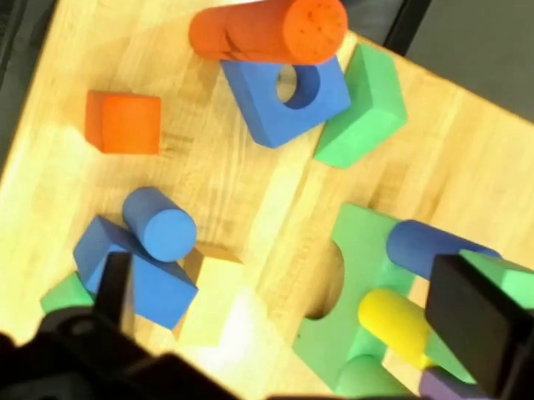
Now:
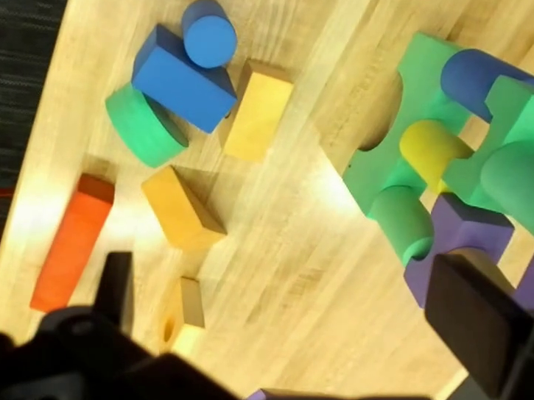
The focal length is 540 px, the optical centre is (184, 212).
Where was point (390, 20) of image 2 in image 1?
[319, 194]
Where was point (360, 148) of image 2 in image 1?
[307, 316]
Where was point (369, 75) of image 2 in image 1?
[306, 245]
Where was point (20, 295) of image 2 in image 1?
out of view
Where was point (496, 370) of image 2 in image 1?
on the gripper
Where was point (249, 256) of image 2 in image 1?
out of view
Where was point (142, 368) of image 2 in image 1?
on the gripper
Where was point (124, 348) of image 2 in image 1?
on the gripper
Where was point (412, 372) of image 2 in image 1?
out of view
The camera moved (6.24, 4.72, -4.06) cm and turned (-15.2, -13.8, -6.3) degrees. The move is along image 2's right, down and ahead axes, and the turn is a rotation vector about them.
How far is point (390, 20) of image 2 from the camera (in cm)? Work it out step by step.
Same point in image 1: (319, 194)
Lens distortion: small
With the camera's turn undone = (319, 194) rotated by (15.2, 13.8, 6.3) degrees = (490, 61)
Shift in x = 490 − 390 = 100 px
Pixels from centre = 490 − 184 = 306 px
Depth = (focal length × move right − pixels from centre × move ahead) ÷ shift = (540 × 6.24 − 306 × (-4.06)) ÷ 100 = (3369.6 − (-1242.36)) ÷ 100 = 4611.96 ÷ 100 = 46.1 cm
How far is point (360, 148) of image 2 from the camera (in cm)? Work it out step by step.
Same point in image 1: (307, 316)
Lens distortion: small
With the camera's turn undone = (307, 316) rotated by (15.2, 13.8, 6.3) degrees = (446, 195)
Shift in x = 446 − 360 = 86 px
Pixels from centre = 446 − 184 = 262 px
Depth = (focal length × move right − pixels from centre × move ahead) ÷ shift = (540 × 6.24 − 262 × (-4.06)) ÷ 86 = (3369.6 − (-1063.72)) ÷ 86 = 4433.32 ÷ 86 = 51.6 cm
